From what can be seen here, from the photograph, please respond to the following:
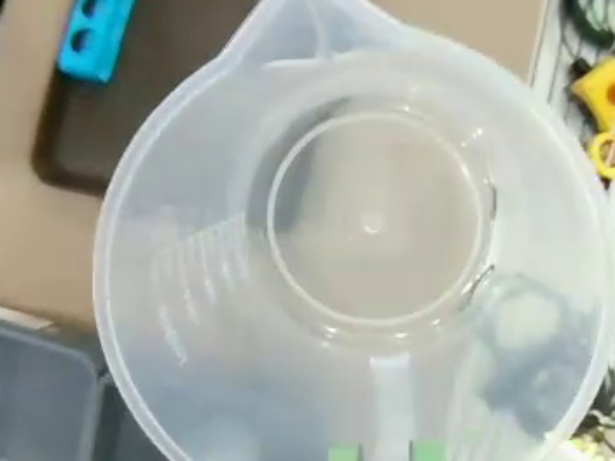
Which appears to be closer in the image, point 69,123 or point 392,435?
point 392,435

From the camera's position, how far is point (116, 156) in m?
0.654

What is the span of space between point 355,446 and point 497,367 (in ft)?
0.131

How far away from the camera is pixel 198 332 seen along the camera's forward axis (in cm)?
14.6

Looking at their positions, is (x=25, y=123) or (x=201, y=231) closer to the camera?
(x=201, y=231)

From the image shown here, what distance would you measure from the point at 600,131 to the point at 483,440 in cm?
79.1

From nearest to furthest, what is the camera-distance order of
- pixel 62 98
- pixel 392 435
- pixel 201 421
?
pixel 201 421
pixel 392 435
pixel 62 98

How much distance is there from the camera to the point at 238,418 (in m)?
0.138

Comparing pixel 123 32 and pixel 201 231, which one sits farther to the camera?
pixel 123 32

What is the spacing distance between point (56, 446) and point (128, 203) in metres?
0.645

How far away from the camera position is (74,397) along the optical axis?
653mm

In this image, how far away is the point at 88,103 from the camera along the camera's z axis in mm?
650

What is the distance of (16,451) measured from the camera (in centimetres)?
64.8

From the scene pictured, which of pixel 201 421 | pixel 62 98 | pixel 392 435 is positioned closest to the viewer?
pixel 201 421

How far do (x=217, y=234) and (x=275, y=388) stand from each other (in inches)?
1.65

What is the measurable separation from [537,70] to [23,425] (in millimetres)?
795

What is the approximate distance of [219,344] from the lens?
0.152 meters

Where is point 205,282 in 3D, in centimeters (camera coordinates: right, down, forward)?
(-2.5, 1.2, 15.5)

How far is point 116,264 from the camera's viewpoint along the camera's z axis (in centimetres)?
11.4

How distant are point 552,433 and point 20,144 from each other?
2.182ft

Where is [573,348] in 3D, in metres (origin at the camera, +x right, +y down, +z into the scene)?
(0.052, 0.022, 0.116)

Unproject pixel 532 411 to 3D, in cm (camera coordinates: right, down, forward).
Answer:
(4.6, 3.7, 12.2)

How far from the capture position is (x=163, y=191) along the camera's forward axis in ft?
0.403
